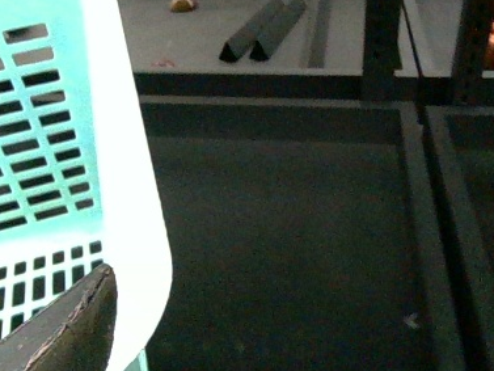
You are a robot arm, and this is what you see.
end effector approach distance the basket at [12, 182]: 0.236 m
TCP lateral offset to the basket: left 0.203 m
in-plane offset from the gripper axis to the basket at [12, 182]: left 0.203 m and down 0.122 m
